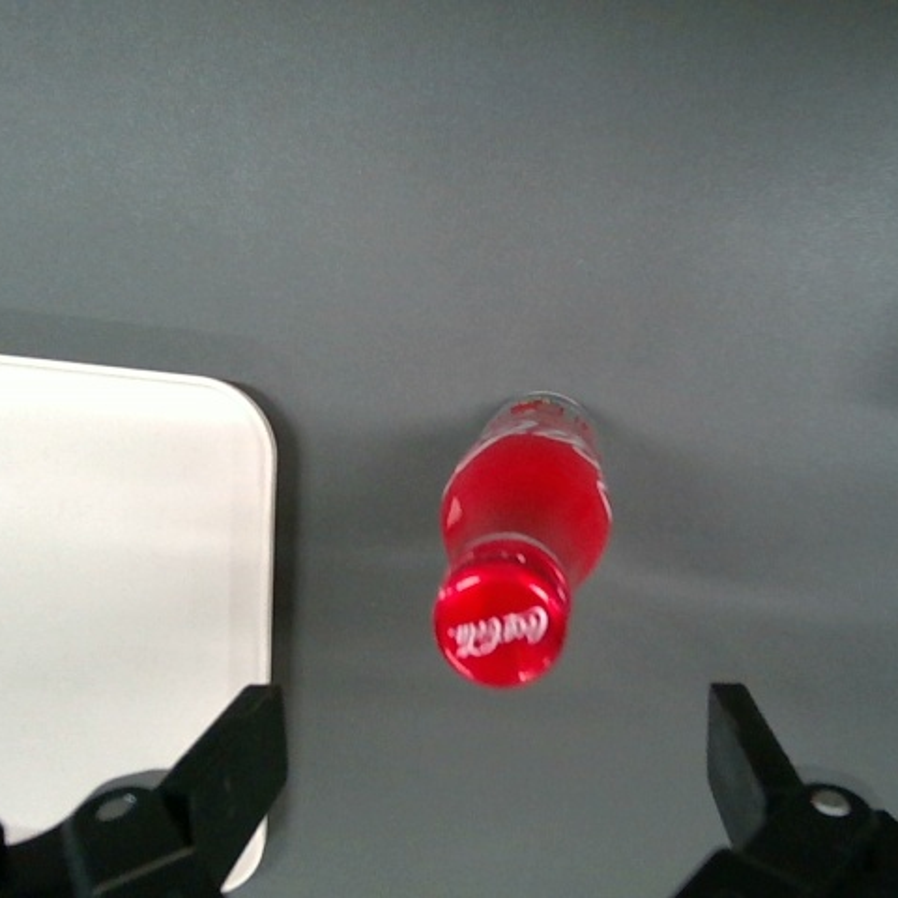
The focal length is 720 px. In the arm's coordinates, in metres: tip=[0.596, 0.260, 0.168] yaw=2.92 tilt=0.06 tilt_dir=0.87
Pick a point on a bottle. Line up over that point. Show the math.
Bottle: at (522, 534)
Going straight down, the gripper lands at: (525, 494)
Gap right in the picture ≈ 0.008 m
Gap up in the picture ≈ 0.033 m (measured in the arm's xy plane; from this camera angle, the point appears below the landing spot)
Picture right, in the arm's axes = (cos(yaw), sin(yaw)) = (cos(2.92), sin(2.92)) = (-0.976, 0.220)
Picture up, in the arm's axes = (-sin(yaw), cos(yaw)) = (-0.220, -0.976)
Move = gap right × picture right + gap up × picture up = 0.008 × (-0.976, 0.220) + 0.033 × (-0.220, -0.976) = (-0.015, -0.030) m
New position = tip + move = (0.596, 0.260) + (-0.015, -0.030) = (0.581, 0.230) m
Distance to move = √((-0.015)² + (-0.030)²) = 0.034 m
Already lined up (within 0.02 m)? 0.034 ≥ 0.02, so no
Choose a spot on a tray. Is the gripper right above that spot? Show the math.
Tray: at (77, 562)
Going straight down, the gripper lands at: (525, 494)
Gap right in the picture ≈ -0.218 m
Gap up in the picture ≈ -0.030 m
Picture right, in the arm's axes = (cos(yaw), sin(yaw)) = (cos(2.92), sin(2.92)) = (-0.976, 0.220)
Picture up, in the arm's axes = (-sin(yaw), cos(yaw)) = (-0.220, -0.976)
Move = gap right × picture right + gap up × picture up = -0.218 × (-0.976, 0.220) + (-0.030) × (-0.220, -0.976) = (0.219, -0.019) m
New position = tip + move = (0.596, 0.260) + (0.219, -0.019) = (0.815, 0.241) m
Distance to move = √(0.219² + (-0.019)²) = 0.220 m
Lined up (within 0.02 m)? 0.220 ≥ 0.02, so no
